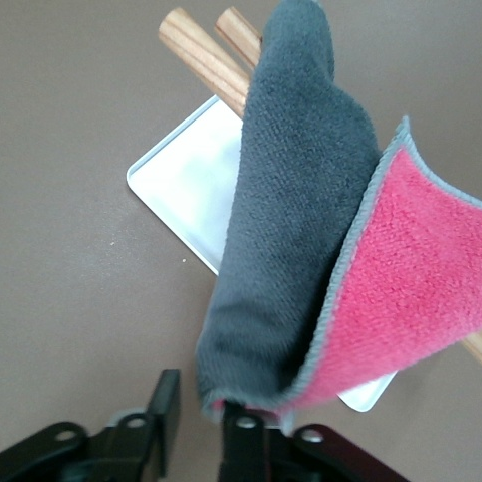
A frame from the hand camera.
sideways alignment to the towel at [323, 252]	Right by 4.1 centimeters.
